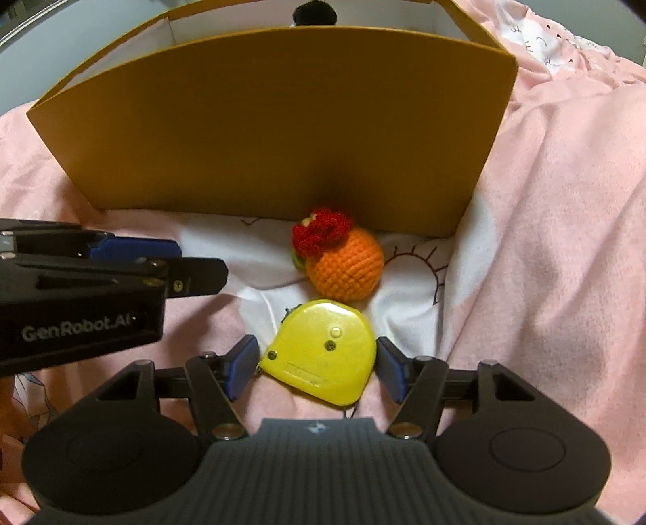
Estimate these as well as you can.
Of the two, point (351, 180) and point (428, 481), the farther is point (351, 180).
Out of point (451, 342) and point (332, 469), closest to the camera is point (332, 469).
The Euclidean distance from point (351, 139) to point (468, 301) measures 9 centimetres.
